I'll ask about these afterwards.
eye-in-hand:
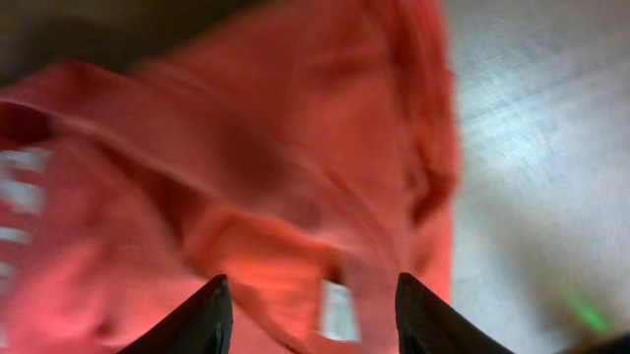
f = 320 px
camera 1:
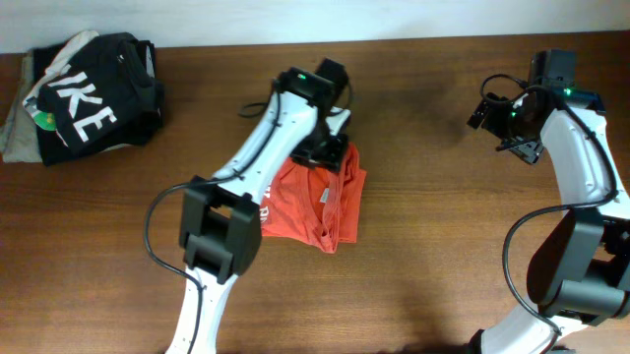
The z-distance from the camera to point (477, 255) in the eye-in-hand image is 23 centimeters.
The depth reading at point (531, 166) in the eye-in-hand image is 20 centimeters.
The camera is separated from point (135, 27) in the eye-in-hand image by 12 centimeters.
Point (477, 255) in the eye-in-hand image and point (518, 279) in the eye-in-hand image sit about 6 centimeters from each other.
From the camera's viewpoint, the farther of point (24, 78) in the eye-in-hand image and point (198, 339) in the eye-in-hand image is point (24, 78) in the eye-in-hand image.
